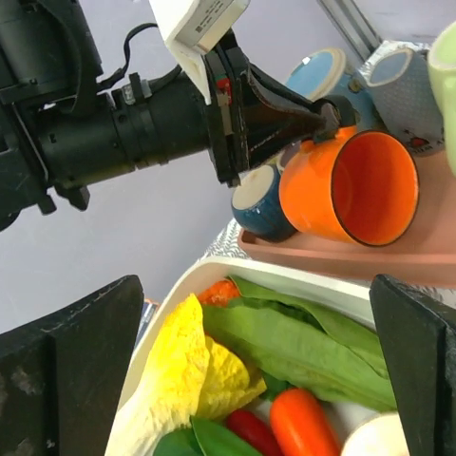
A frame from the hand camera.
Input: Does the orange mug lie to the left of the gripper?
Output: No.
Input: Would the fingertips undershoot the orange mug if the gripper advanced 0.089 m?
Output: Yes.
